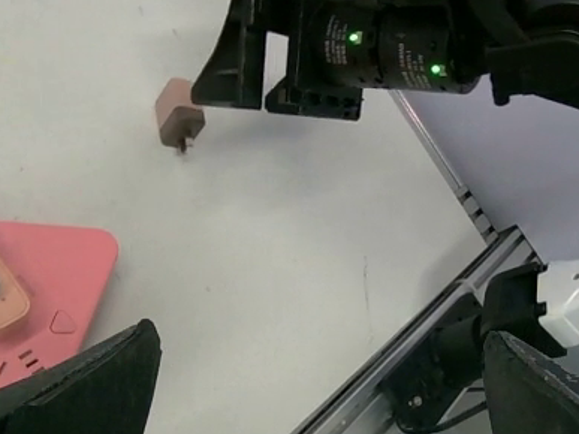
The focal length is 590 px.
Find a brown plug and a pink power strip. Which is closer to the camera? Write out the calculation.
Brown plug: at (181, 118), depth: about 49.0 cm
Pink power strip: at (62, 264), depth: about 37.9 cm
Depths: 37.9 < 49.0
Closer to the camera: pink power strip
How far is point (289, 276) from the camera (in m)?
0.55
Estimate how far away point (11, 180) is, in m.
0.42
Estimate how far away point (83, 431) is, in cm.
10.7
